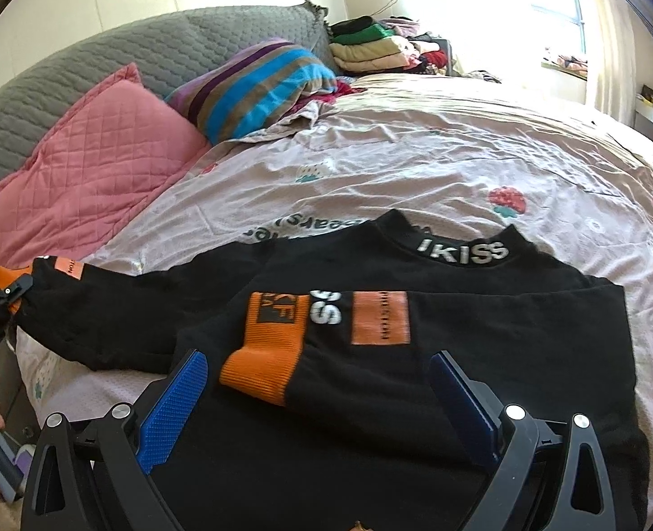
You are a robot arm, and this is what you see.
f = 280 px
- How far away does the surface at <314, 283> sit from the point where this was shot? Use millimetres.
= 240
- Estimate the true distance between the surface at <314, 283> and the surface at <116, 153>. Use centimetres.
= 60.9
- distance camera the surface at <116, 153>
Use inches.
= 18.6
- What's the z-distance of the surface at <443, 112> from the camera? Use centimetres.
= 51.5
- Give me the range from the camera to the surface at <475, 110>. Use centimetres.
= 61.2
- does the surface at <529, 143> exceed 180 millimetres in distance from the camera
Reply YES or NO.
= YES
